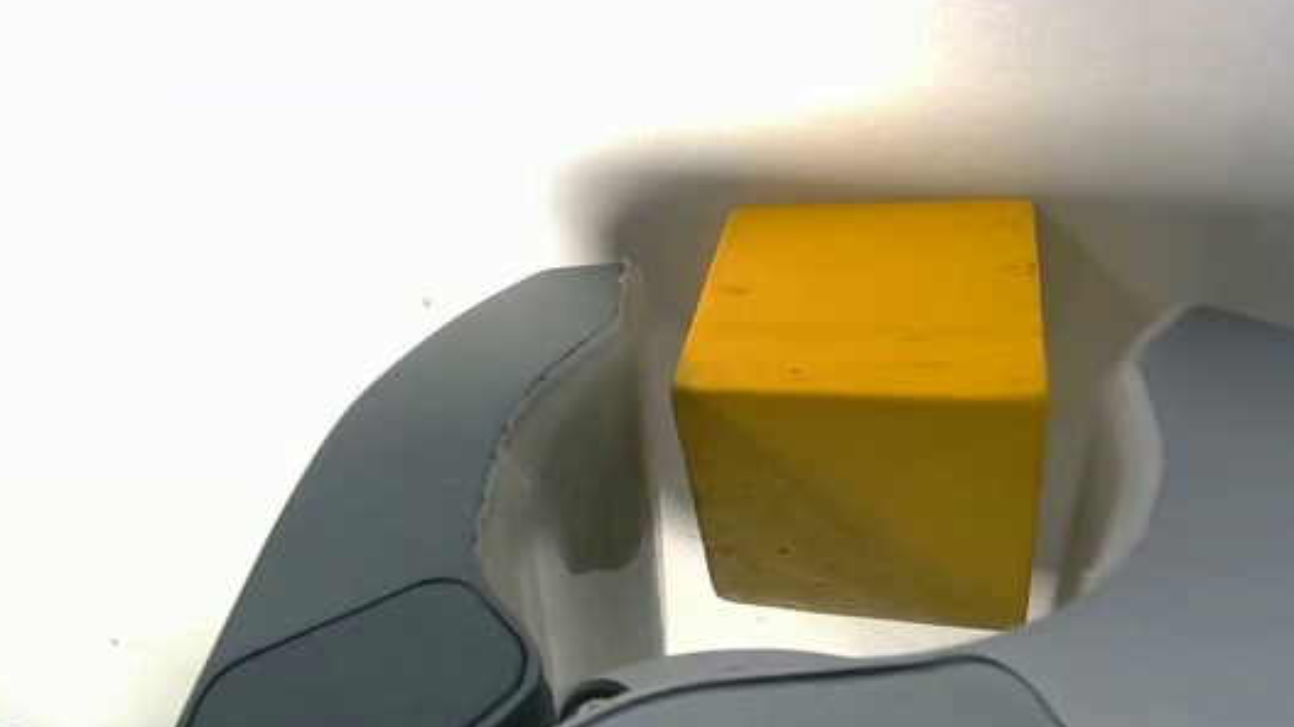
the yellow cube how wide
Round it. approx. 4 cm
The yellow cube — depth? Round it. approx. 10 cm
